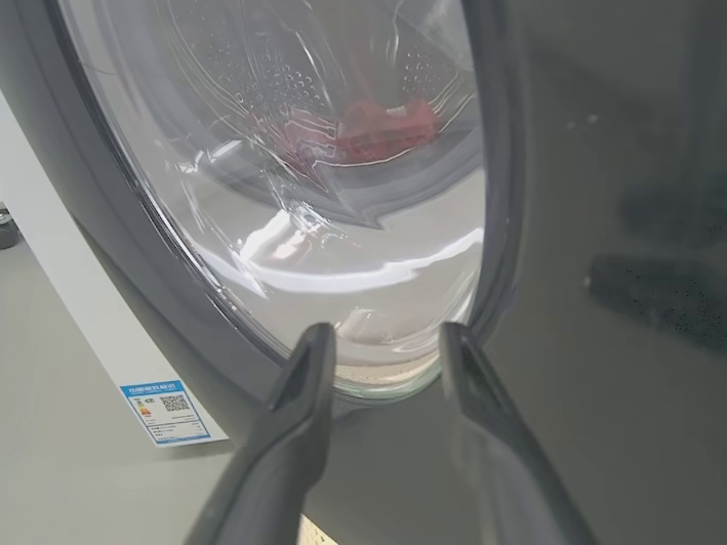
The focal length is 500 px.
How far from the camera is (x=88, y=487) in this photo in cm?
58.9

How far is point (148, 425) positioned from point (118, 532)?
0.115m

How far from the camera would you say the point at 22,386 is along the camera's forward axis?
730 mm

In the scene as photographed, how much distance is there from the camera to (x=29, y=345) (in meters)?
0.802

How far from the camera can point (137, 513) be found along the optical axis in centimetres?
55.7

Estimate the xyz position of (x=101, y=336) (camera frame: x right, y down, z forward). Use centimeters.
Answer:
(-25.3, 6.2, 48.9)

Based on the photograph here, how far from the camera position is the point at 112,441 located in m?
0.641

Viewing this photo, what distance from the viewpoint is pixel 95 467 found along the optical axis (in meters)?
0.611

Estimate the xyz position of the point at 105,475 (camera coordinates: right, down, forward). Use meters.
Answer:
(-0.310, 0.245, 0.600)

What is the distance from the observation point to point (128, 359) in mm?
506

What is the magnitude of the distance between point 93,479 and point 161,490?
92 mm

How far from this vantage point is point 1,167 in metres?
0.386

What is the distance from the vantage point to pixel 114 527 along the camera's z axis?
0.546 m

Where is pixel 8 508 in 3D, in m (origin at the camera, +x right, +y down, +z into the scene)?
(-0.411, 0.274, 0.573)
